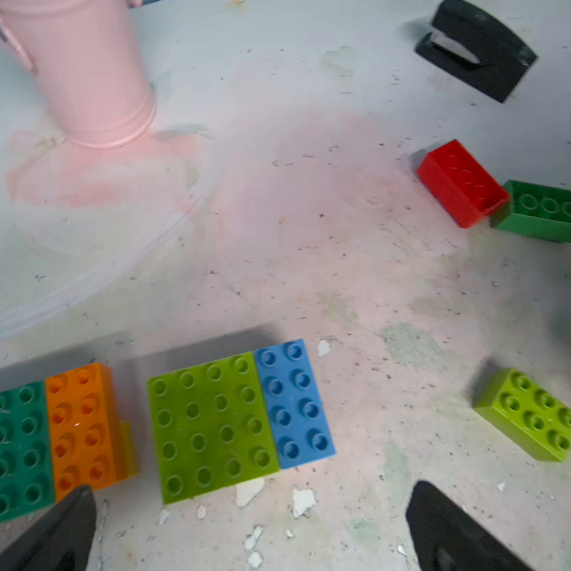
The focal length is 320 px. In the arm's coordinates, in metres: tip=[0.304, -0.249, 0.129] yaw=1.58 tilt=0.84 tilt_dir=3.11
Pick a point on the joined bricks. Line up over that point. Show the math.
Joined bricks: at (216, 420)
Where the gripper would land: (246, 465)
Offset right in the picture ≈ -0.017 m
Offset up in the picture ≈ 0.022 m
Picture right, in the arm's axes = (cos(yaw), sin(yaw)) = (cos(1.58), sin(1.58)) = (-0.009, 1.000)
Picture up, in the arm's axes = (-sin(yaw), cos(yaw)) = (-1.000, -0.009)
Move = offset right × picture right + offset up × picture up = -0.017 × (-0.009, 1.000) + 0.022 × (-1.000, -0.009) = (-0.022, -0.017) m
New position = tip + move = (0.304, -0.249) + (-0.022, -0.017) = (0.282, -0.266) m
Length of the move = √((-0.022)² + (-0.017)²) = 0.028 m
Lined up already (within 0.02 m)? 0.028 ≥ 0.02, so no
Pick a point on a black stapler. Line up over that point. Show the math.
Black stapler: at (478, 47)
Where the gripper would land: (246, 465)
Offset right in the picture ≈ 0.207 m
Offset up in the picture ≈ 0.318 m
Picture right, in the arm's axes = (cos(yaw), sin(yaw)) = (cos(1.58), sin(1.58)) = (-0.009, 1.000)
Picture up, in the arm's axes = (-sin(yaw), cos(yaw)) = (-1.000, -0.009)
Move = offset right × picture right + offset up × picture up = 0.207 × (-0.009, 1.000) + 0.318 × (-1.000, -0.009) = (-0.320, 0.204) m
New position = tip + move = (0.304, -0.249) + (-0.320, 0.204) = (-0.016, -0.045) m
Length of the move = √((-0.320)² + 0.204²) = 0.379 m
Lined up already (within 0.02 m)? 0.379 ≥ 0.02, so no
